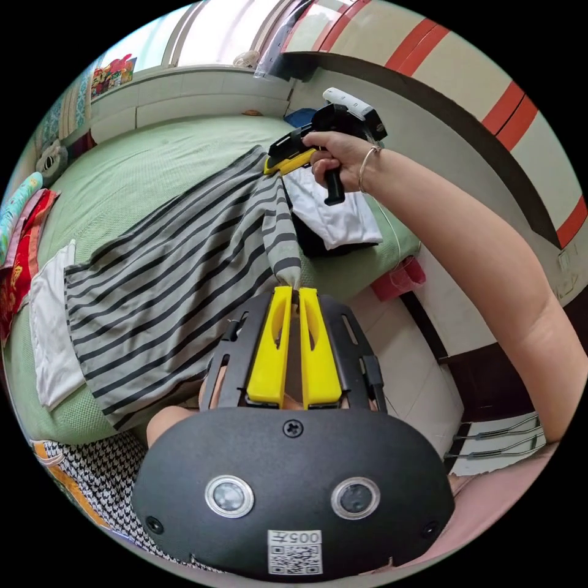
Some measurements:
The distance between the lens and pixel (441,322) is 105.1 cm.
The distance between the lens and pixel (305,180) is 36.6 cm.
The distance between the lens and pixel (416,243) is 78.0 cm.
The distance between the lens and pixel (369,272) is 54.8 cm.
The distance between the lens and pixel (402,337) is 113.3 cm.
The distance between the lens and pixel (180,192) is 38.6 cm.
